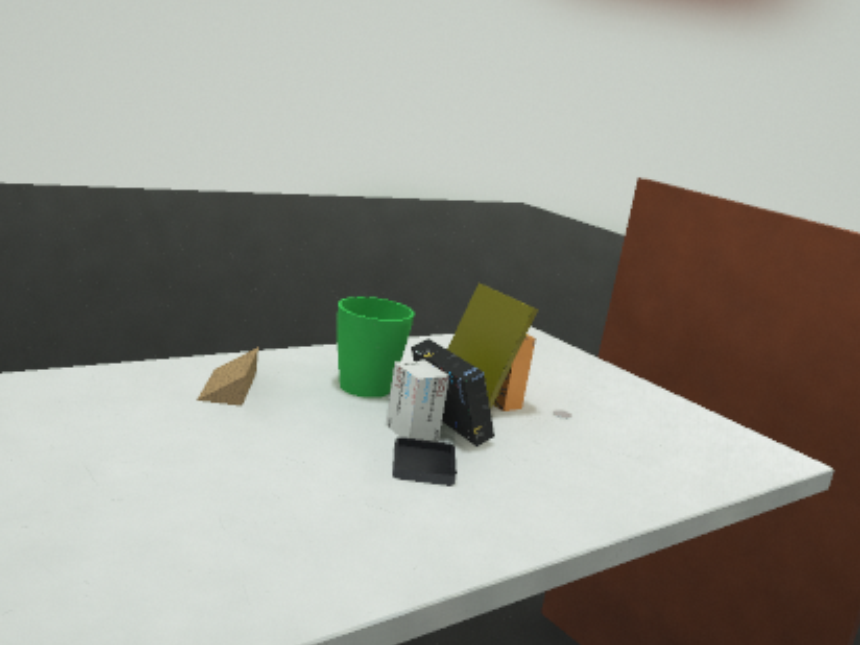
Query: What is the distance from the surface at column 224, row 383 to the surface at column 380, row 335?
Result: 0.18 m.
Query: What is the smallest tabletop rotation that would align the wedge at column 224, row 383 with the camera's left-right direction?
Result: 88°.
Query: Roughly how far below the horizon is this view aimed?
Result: 17°.
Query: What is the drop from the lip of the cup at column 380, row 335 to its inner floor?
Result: 0.10 m.
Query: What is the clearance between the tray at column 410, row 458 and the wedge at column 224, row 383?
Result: 0.18 m.
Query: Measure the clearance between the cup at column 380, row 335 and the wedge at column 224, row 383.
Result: 0.09 m.
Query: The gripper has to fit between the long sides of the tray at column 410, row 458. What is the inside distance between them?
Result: 0.06 m.
